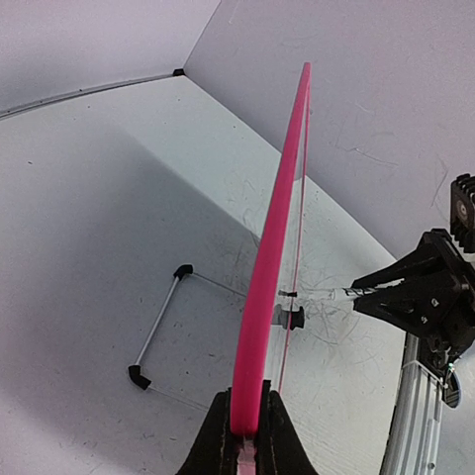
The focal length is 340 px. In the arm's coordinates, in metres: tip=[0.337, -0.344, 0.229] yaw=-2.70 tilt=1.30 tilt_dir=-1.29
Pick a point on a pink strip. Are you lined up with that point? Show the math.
Pink strip: pixel (263, 286)
Where the gripper would land if lowered vertically: (118, 458)
Offset right in the image ≈ -0.019 m (as if seen from straight overhead; perspective puts the point's pixel right of the landing spot)
Offset up in the image ≈ 0.012 m
Image right, in the arm's axes = (cos(yaw), sin(yaw)) = (cos(-2.70), sin(-2.70)) = (-0.904, -0.427)
Image up, in the arm's axes = (-sin(yaw), cos(yaw)) = (0.427, -0.904)
Move = offset right × image right + offset up × image up = -0.019 × (-0.904, -0.427) + 0.012 × (0.427, -0.904) = (0.022, -0.003) m
Target = tip + move = (0.337, -0.344) + (0.022, -0.003) = (0.359, -0.347) m
Length of the move = √(0.022² + (-0.003)²) = 0.022 m
Lined up (within 0.02 m)? 0.022 ≥ 0.02, so no
